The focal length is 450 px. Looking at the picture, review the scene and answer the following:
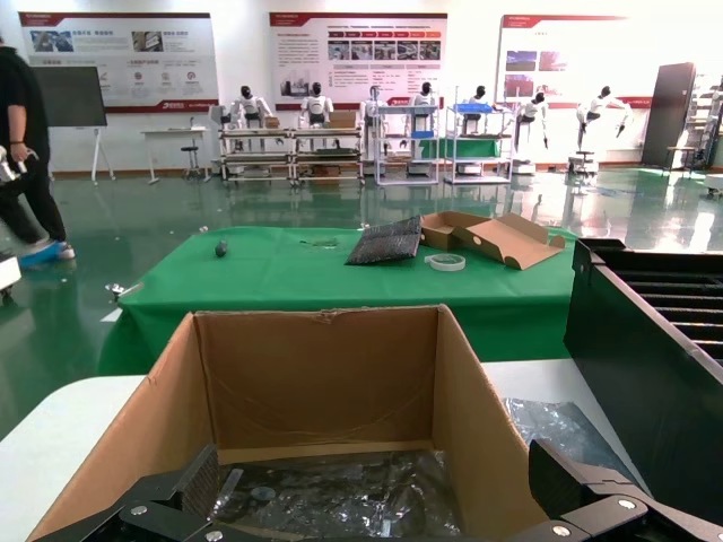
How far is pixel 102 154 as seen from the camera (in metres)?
7.577

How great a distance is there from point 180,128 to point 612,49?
7483 millimetres

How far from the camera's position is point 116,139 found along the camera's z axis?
7578mm

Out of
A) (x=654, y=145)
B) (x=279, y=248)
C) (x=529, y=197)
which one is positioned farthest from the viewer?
(x=654, y=145)

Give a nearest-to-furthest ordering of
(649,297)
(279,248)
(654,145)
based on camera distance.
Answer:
(649,297) → (279,248) → (654,145)

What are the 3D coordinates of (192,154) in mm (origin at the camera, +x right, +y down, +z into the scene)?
(-2829, -1962, 7532)

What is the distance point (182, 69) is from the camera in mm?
7314

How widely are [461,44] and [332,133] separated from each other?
2.942m

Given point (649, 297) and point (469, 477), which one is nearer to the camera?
point (469, 477)

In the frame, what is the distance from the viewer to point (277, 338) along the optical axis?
1.400 feet

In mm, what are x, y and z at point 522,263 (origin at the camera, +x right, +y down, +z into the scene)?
(398, -13, 1074)

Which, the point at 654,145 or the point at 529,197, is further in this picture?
the point at 654,145

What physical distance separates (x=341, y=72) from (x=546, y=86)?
11.703 ft

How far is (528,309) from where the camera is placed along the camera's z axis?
3.027ft

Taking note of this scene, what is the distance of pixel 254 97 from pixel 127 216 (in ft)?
9.954

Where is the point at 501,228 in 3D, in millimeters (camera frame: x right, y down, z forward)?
(402, -114, 1251)

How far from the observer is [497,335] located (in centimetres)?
93.0

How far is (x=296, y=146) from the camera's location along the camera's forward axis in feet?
23.047

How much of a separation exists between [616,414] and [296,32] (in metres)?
8.227

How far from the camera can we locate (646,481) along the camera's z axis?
16.49 inches

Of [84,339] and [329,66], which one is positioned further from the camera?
[329,66]

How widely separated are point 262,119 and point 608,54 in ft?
19.659

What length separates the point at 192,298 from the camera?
915mm
